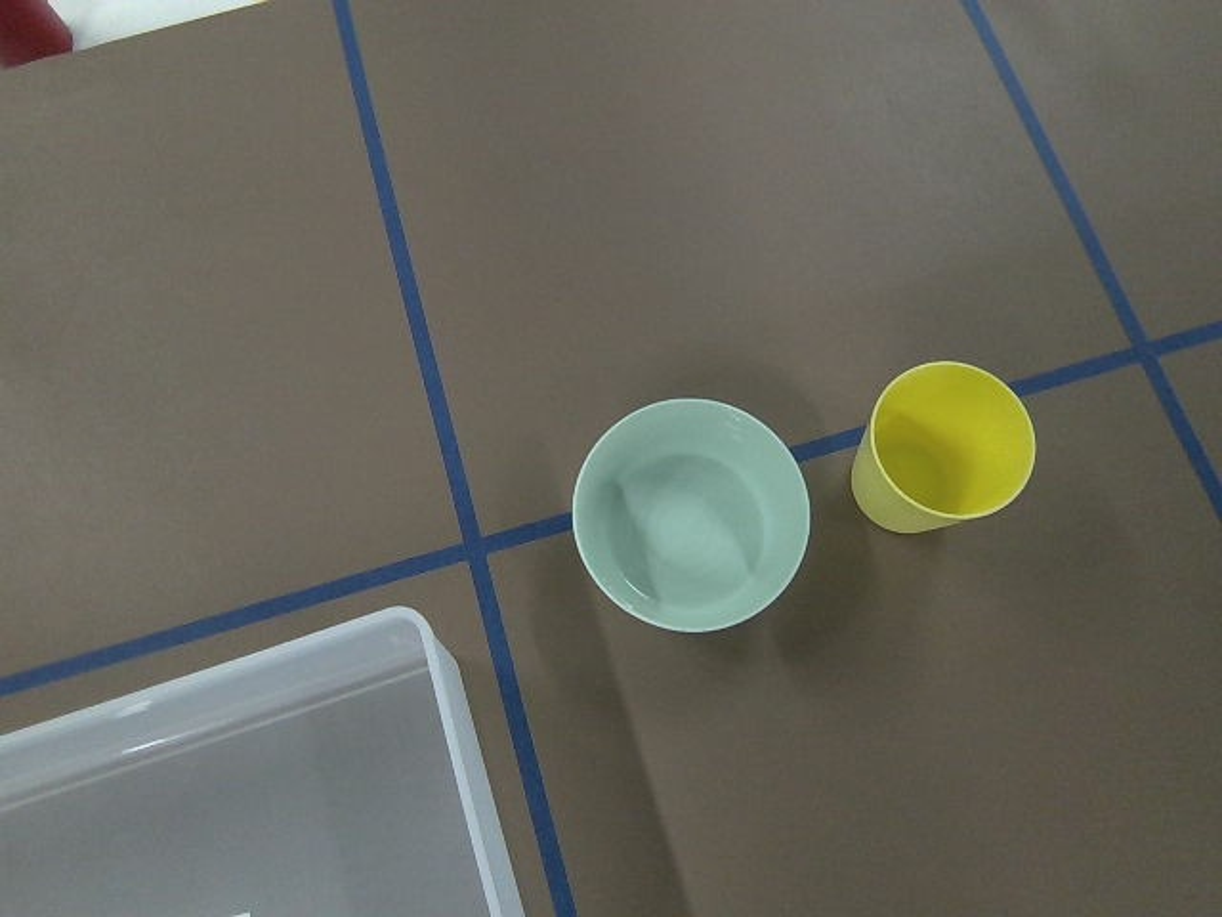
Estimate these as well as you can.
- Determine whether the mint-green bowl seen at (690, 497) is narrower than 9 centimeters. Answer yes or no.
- No.
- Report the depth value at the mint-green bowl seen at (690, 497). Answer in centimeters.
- 49.7 centimeters.
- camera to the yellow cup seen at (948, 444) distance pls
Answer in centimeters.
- 48.5 centimeters.
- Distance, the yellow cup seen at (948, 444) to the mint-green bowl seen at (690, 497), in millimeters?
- 144 millimeters.
